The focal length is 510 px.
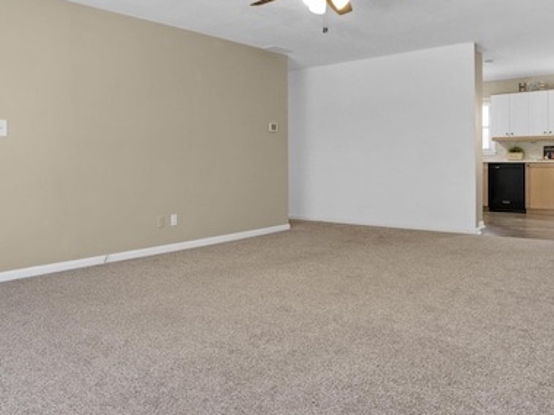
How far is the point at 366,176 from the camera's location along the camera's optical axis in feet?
24.1

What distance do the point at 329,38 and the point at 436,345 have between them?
4.30 metres

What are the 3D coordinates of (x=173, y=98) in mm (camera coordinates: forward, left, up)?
(5407, 1119, 1179)

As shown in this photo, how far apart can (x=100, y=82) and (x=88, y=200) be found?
3.69 ft

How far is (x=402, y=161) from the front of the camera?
697 cm

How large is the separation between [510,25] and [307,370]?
15.4ft

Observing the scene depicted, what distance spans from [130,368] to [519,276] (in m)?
3.08

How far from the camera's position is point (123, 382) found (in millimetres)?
2237

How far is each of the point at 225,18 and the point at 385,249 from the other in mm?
2903

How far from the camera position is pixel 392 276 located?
4.11 m

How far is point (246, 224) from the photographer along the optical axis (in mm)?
6358

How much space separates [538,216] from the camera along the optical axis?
7938 millimetres

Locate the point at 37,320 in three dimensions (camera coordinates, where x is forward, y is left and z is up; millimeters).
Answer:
(3111, 1442, -676)

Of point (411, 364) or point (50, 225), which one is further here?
point (50, 225)

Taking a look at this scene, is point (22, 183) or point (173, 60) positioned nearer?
point (22, 183)

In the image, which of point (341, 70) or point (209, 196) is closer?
point (209, 196)

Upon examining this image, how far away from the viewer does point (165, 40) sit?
17.3ft

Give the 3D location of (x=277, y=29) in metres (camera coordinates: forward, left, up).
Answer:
(5.51, 0.00, 1.98)

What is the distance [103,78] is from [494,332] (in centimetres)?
395

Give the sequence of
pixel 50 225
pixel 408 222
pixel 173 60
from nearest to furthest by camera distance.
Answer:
pixel 50 225 < pixel 173 60 < pixel 408 222

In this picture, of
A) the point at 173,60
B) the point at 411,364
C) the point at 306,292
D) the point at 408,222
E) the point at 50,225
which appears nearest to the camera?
the point at 411,364

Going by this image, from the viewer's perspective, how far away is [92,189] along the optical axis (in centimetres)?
477

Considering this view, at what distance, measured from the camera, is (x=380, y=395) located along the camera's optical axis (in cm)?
209
